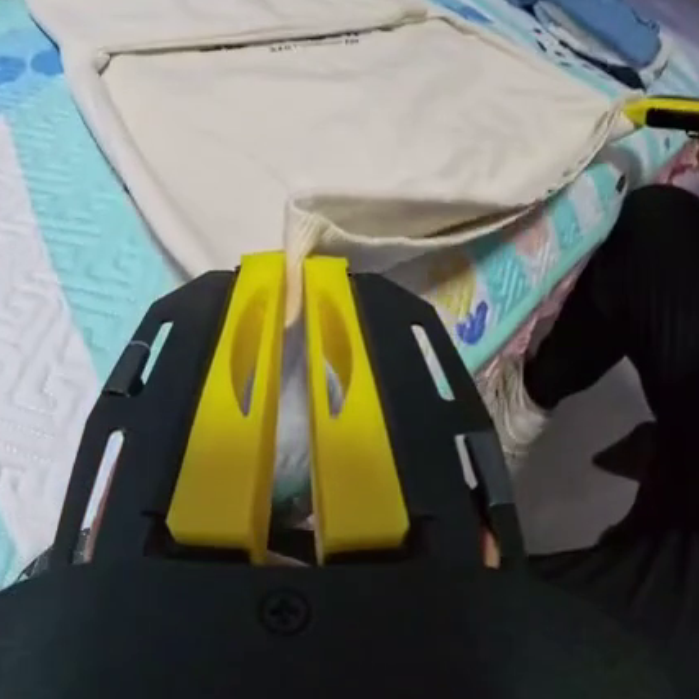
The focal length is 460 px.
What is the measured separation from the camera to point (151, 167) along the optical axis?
0.317 m

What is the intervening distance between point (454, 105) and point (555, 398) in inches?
26.97

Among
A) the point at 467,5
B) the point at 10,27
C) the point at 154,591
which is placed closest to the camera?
the point at 154,591

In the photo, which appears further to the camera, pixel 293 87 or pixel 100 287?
pixel 293 87

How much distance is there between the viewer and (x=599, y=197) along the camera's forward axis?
557mm

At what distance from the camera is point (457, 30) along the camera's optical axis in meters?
0.603

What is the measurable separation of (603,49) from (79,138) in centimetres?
104.5

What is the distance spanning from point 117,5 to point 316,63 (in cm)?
26.9

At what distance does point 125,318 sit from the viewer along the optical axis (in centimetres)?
26.0

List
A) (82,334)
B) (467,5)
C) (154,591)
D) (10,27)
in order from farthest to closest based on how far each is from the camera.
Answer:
(467,5) → (10,27) → (82,334) → (154,591)

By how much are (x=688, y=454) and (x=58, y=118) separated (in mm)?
724

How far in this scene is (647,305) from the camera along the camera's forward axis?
1.808 ft

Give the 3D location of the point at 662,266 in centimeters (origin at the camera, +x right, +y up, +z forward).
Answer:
(41.6, 9.1, 53.1)

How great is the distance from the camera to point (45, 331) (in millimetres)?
237

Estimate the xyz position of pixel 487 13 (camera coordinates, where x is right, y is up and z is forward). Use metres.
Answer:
(0.309, 0.675, 0.770)

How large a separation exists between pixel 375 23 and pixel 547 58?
459mm

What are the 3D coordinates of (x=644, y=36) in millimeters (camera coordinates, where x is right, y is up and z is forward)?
(757, 712, 831)

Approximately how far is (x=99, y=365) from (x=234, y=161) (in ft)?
0.665

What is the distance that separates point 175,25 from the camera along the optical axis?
0.423 meters

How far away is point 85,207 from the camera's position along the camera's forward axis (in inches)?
11.25

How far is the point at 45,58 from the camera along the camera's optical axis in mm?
343

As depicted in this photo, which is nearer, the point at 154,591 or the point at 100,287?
the point at 154,591

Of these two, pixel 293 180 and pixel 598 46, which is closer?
pixel 293 180
